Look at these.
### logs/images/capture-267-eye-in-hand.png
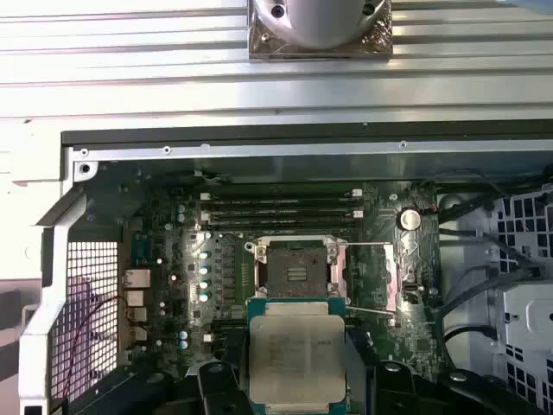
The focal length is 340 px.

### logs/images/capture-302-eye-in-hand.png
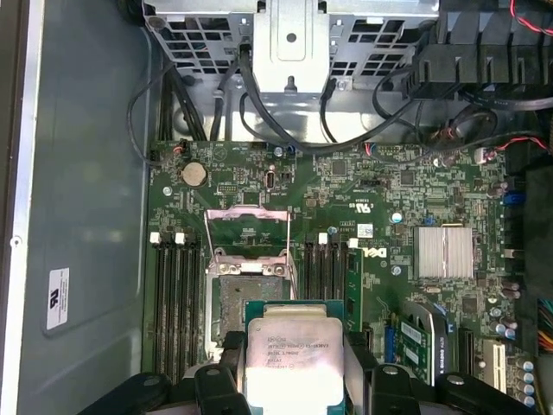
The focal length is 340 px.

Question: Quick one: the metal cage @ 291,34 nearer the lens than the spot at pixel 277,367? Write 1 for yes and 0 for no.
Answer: 0

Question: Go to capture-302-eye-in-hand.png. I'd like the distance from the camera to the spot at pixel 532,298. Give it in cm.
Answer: 26.2 cm

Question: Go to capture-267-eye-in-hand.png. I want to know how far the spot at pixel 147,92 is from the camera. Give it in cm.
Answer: 38.5 cm

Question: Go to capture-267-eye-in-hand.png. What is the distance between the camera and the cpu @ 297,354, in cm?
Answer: 15.2 cm

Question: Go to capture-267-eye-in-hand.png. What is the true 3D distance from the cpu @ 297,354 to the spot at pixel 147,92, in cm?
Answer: 34.2 cm

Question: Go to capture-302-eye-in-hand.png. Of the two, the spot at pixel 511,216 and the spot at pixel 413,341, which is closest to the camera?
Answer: the spot at pixel 413,341

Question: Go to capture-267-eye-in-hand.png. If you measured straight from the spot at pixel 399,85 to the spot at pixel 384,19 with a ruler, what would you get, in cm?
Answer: 7.2 cm

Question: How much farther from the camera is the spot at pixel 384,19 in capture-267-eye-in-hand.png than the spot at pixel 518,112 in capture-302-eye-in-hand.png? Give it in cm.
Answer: 8.9 cm

